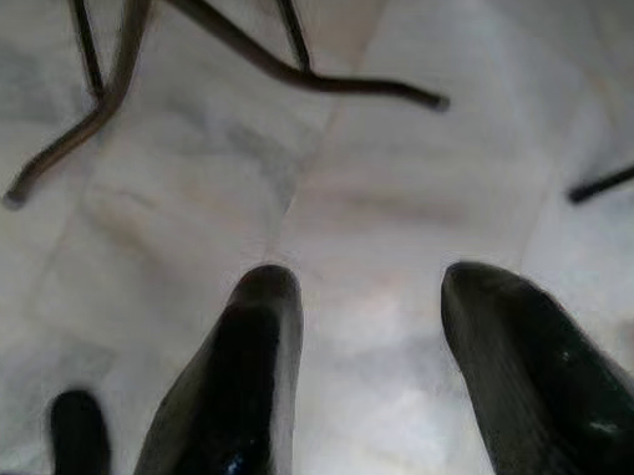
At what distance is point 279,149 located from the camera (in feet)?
2.393

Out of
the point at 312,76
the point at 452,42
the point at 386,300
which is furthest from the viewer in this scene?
the point at 452,42

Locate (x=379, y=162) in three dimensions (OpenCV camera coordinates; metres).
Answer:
(0.090, -0.108, 0.732)

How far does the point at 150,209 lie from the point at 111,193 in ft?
0.204

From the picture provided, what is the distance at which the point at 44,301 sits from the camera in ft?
2.248

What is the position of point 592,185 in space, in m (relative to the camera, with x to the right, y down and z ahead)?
(0.403, -0.075, 0.731)

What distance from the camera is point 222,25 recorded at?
1.464ft

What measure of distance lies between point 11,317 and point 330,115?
0.527 meters

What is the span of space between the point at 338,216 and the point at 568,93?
0.455 meters

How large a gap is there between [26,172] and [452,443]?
654 millimetres

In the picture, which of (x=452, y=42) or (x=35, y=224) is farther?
(x=452, y=42)

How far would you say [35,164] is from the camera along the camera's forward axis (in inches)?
24.78

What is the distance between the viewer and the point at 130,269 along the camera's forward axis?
694 millimetres

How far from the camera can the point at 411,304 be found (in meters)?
0.687

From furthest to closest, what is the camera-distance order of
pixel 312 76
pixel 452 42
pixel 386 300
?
1. pixel 452 42
2. pixel 386 300
3. pixel 312 76

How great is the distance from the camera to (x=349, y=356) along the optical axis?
2.209 feet

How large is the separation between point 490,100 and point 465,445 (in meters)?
0.528

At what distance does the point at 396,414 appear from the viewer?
65.9cm

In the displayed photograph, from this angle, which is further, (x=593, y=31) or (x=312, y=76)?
(x=593, y=31)

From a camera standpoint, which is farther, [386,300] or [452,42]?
[452,42]

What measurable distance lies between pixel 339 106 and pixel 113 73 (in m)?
0.335

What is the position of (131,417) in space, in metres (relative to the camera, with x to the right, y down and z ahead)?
(-0.244, 0.237, 0.656)

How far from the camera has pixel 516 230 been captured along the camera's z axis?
2.355 feet
